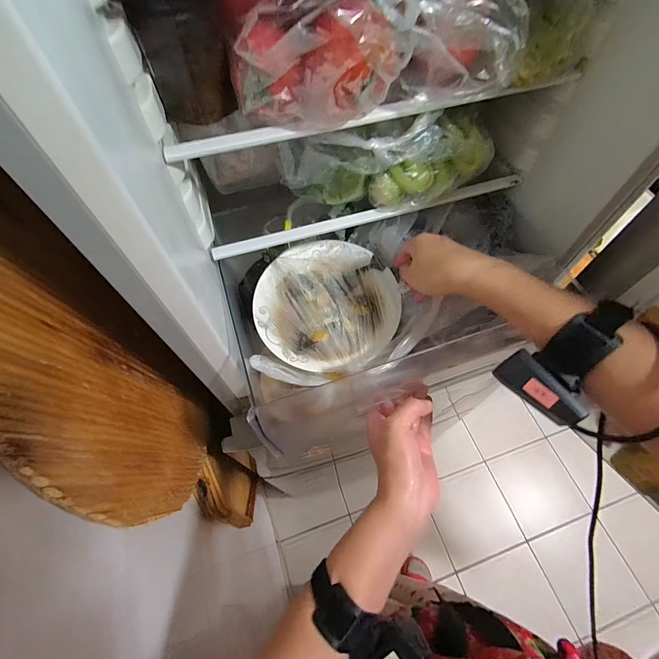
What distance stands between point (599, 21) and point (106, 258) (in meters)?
0.490

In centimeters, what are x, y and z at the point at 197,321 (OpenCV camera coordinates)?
(-12.7, -0.8, 33.6)

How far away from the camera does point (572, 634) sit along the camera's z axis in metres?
1.138

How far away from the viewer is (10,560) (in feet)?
0.822

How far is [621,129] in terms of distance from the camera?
1.167ft

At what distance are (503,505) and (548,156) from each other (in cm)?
134.1

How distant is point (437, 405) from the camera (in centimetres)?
148.7

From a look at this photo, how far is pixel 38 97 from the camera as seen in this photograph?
0.162m

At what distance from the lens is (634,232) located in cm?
39.0

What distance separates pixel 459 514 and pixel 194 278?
4.952ft

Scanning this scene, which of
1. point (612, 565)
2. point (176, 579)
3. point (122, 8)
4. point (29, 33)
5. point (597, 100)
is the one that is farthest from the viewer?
point (612, 565)

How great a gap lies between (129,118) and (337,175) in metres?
0.219

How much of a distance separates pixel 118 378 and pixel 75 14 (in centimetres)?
32.1

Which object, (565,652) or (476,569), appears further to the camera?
(476,569)

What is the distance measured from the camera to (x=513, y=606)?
125.0cm

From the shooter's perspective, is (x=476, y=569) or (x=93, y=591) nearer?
(x=93, y=591)

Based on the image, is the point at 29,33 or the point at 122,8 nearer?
the point at 29,33

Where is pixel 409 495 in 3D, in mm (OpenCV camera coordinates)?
(72, 149, 313)

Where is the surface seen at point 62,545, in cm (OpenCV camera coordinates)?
(-22.8, 18.4, 29.6)

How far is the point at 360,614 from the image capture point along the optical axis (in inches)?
11.15

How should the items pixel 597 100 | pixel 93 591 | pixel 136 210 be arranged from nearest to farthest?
pixel 136 210 → pixel 93 591 → pixel 597 100

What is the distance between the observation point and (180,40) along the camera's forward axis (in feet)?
0.916

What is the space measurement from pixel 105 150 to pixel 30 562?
30.5 centimetres
